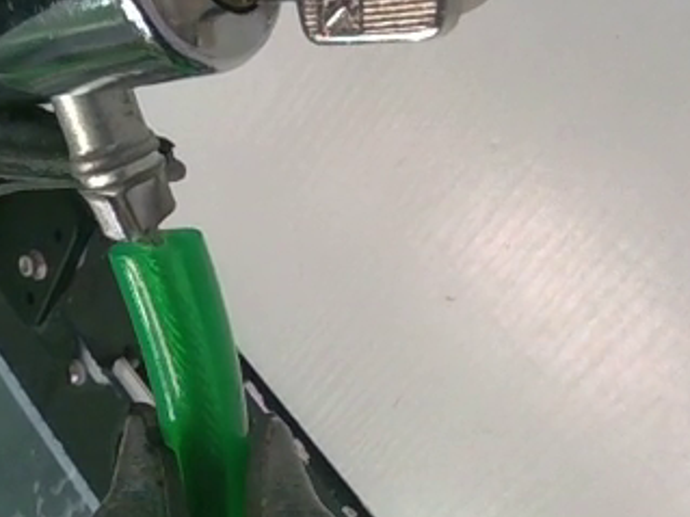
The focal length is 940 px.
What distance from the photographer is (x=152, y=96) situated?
1.211 ft

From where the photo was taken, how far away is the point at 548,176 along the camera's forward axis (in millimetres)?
276

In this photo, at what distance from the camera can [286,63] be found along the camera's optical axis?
32.6 cm

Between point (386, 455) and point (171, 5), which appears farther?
point (386, 455)

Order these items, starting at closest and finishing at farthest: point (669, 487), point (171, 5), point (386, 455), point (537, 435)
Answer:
point (171, 5)
point (669, 487)
point (537, 435)
point (386, 455)

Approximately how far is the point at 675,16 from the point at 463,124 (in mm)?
65

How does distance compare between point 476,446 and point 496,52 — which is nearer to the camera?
point 496,52

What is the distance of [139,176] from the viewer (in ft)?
0.364

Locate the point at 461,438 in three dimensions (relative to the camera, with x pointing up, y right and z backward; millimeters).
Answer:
(-58, 37, -304)

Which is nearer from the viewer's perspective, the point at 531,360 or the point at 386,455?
the point at 531,360

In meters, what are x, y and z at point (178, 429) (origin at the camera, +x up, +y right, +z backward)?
(-0.022, -0.022, -0.118)

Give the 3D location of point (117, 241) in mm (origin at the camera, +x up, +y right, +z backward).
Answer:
(2, -28, -114)

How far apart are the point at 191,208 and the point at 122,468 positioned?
0.260m

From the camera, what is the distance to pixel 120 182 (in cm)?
11.0

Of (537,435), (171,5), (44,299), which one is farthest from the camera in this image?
(44,299)

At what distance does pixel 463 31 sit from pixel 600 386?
11.0 cm

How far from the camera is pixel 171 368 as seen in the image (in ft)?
0.383

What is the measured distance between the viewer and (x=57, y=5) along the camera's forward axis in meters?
0.093

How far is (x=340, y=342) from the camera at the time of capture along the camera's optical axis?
329 mm

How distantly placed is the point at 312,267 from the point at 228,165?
5.2 centimetres

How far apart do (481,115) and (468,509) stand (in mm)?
126

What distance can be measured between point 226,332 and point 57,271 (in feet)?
1.023

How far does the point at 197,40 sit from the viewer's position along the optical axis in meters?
0.092
